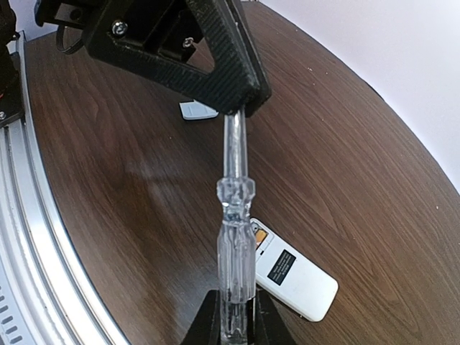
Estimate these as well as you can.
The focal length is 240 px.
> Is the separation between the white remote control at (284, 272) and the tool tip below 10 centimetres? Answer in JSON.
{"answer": false}
